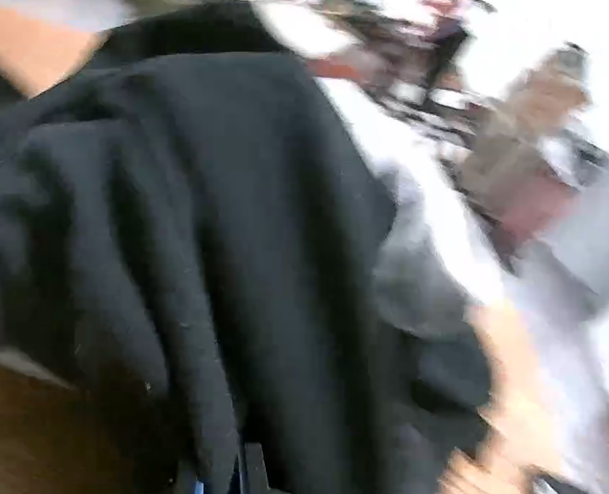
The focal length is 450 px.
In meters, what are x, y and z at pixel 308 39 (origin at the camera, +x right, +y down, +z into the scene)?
(0.060, -1.064, 2.102)

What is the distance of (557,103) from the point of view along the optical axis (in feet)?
7.50

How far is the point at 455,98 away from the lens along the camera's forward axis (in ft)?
7.71

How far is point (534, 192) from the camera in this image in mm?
2527

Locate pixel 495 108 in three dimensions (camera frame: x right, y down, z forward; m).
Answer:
(1.146, -0.859, 2.392)

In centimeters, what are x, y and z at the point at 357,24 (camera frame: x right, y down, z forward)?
(32.0, -118.2, 213.6)

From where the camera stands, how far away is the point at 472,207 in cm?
269.0

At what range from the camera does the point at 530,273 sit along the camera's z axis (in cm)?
279.9

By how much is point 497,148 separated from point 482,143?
0.323ft

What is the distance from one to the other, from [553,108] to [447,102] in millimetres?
721

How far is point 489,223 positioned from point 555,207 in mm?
470

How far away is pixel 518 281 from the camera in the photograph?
8.140ft

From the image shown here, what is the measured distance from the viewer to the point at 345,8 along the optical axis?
2128 mm

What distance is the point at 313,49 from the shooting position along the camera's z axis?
2.13 meters

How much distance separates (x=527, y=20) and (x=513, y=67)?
343 millimetres

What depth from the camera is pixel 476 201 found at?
2.66 meters
